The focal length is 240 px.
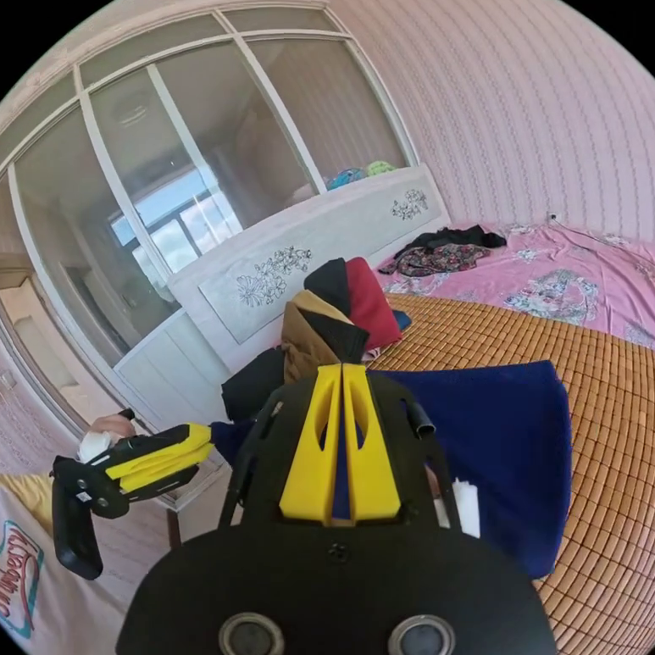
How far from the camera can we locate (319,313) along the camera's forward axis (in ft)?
2.27

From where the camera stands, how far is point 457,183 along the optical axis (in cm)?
138.9

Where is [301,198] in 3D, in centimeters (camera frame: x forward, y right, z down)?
(119.2, -14.4, -69.1)

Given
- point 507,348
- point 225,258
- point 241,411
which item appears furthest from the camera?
point 225,258

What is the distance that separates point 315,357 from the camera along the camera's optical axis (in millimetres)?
642

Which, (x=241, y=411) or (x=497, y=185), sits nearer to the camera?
(x=241, y=411)

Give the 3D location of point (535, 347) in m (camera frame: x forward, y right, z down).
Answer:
(0.450, 0.510, 0.030)

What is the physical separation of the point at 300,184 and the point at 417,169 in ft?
2.86

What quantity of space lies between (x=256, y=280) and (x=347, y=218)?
588 millimetres

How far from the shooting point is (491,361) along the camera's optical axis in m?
0.48

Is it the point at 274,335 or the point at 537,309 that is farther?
the point at 274,335

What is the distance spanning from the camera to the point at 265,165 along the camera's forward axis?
1.09 m

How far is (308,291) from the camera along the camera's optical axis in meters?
0.77

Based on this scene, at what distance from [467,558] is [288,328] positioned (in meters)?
0.75

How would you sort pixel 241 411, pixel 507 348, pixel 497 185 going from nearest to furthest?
pixel 507 348 < pixel 241 411 < pixel 497 185

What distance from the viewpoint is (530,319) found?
21.01 inches

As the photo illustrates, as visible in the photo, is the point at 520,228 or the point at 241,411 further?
the point at 520,228

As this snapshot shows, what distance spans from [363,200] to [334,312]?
2.977 ft

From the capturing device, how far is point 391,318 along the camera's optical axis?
2.246 feet

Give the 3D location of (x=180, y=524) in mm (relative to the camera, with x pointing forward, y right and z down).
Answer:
(1001, -976, 1196)

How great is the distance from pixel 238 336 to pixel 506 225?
1686 mm

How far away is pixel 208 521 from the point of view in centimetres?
98.3

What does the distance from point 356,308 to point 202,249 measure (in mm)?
782
